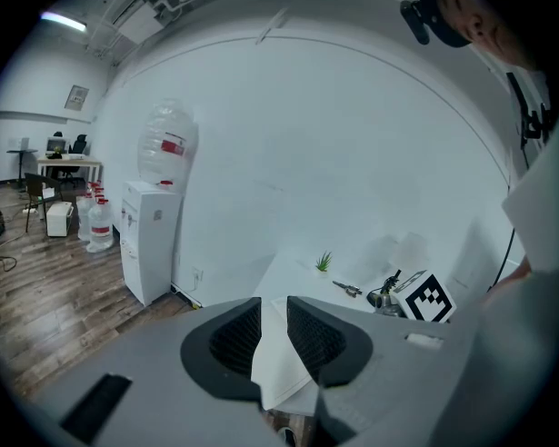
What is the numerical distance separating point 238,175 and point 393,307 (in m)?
0.78

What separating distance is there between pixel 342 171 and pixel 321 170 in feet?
0.34

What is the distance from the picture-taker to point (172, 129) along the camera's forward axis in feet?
1.80

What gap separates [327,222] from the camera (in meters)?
0.66

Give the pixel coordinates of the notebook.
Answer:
(281, 357)

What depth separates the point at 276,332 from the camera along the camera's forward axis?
28.2cm

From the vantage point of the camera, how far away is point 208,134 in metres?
0.71

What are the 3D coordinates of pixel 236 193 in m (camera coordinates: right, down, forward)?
(-0.231, -0.166, 0.718)

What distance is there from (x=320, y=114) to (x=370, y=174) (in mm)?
396

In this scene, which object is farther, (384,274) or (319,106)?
(384,274)

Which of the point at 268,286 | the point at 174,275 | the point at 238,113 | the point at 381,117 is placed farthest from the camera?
the point at 174,275

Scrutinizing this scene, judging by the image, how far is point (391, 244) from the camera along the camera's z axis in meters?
0.61

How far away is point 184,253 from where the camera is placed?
2.767 ft

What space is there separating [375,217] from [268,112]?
79.0 centimetres

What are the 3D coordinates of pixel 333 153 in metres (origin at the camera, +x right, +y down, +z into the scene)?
(0.262, -0.344, 0.608)

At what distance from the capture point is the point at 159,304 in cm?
79.1

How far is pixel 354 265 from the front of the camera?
65.9 centimetres

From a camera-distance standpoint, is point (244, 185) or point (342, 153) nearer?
point (342, 153)
